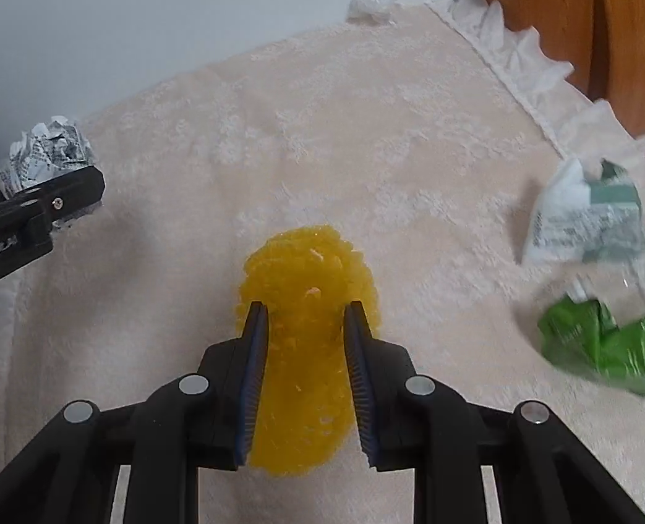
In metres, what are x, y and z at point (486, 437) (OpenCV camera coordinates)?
(0.035, 0.038, 0.070)

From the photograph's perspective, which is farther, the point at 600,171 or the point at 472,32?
the point at 472,32

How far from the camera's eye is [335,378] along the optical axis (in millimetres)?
125

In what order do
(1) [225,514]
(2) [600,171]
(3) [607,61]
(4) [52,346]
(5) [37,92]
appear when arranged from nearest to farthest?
(1) [225,514] < (2) [600,171] < (4) [52,346] < (3) [607,61] < (5) [37,92]

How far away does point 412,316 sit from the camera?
0.793 feet

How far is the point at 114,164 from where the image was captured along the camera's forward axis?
386 millimetres

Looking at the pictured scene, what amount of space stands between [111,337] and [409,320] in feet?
0.773

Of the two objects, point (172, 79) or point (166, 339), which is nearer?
point (166, 339)

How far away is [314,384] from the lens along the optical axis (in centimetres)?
12.5

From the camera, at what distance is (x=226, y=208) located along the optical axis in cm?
31.8

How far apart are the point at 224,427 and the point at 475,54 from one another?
1.411 ft

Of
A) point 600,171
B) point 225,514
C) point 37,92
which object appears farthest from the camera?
point 37,92

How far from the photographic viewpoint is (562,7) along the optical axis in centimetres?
32.0

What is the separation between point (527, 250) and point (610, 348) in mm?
90

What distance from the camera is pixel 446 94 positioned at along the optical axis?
332 mm

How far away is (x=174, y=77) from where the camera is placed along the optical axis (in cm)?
44.6

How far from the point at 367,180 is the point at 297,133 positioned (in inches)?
3.64

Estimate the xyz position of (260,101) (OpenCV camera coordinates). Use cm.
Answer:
(-6.6, -17.1, 37.9)

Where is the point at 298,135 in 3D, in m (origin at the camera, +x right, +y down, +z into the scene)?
(-0.022, -0.118, 0.343)

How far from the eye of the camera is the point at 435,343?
0.229 m

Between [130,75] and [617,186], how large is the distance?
1.835ft

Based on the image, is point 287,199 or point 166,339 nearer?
point 166,339
